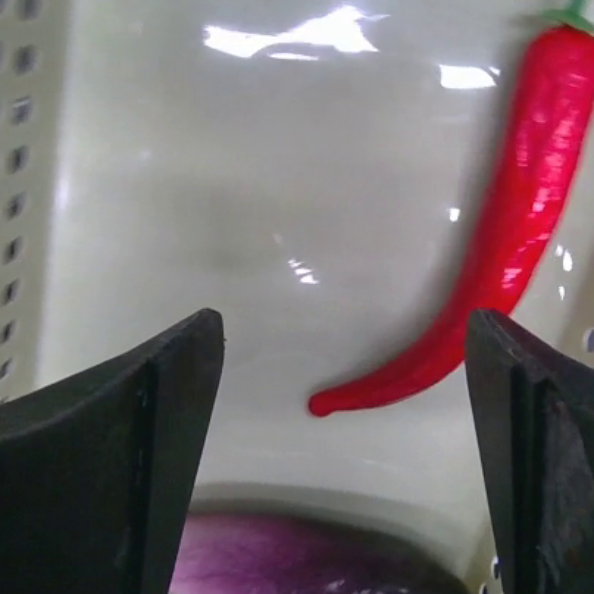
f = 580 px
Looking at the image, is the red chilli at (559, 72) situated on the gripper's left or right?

Right, judging by the image.

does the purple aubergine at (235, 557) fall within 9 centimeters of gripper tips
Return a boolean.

False

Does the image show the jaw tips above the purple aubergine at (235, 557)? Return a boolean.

True.

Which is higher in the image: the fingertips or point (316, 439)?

In the image, the fingertips appear higher than point (316, 439).

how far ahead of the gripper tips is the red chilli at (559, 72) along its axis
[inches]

2.8 inches ahead.

